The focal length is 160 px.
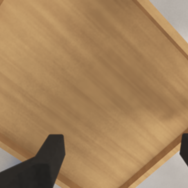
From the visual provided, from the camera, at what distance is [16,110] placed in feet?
0.468

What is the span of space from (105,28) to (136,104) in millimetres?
67

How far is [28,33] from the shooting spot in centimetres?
12.4

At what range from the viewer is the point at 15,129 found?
0.148 meters

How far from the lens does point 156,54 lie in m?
0.123

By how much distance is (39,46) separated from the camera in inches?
4.98

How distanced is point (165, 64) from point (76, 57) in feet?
0.233

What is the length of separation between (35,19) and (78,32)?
33 millimetres

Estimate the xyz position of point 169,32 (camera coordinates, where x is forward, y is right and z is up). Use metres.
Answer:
(0.111, 0.054, 0.044)

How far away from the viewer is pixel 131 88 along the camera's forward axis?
132mm

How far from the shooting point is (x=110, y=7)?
4.56 inches

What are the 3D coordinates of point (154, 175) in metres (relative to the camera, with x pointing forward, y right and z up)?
(0.159, 0.063, -0.084)

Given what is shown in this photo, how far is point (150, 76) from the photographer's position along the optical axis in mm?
128

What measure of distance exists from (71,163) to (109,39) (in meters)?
0.119

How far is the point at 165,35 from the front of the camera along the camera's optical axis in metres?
0.117

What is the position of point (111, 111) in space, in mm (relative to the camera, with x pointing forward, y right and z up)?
(139, 16, -16)

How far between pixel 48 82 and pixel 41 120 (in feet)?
0.116
